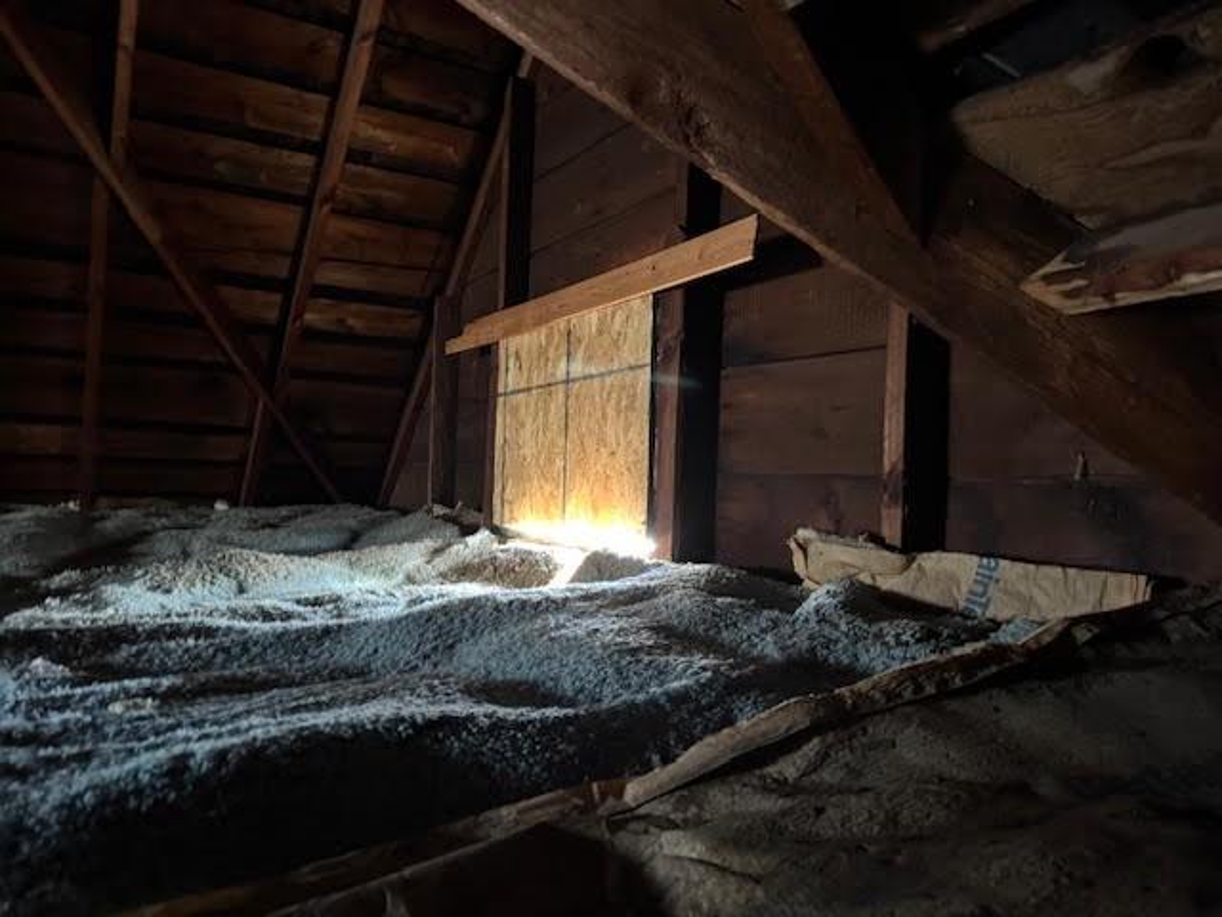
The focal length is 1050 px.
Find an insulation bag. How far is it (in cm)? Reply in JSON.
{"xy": [965, 579], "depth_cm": 208.3}
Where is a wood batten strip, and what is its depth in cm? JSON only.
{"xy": [621, 285], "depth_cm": 286.7}
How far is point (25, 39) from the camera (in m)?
3.20
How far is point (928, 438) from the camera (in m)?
2.22
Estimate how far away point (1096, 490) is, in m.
1.98
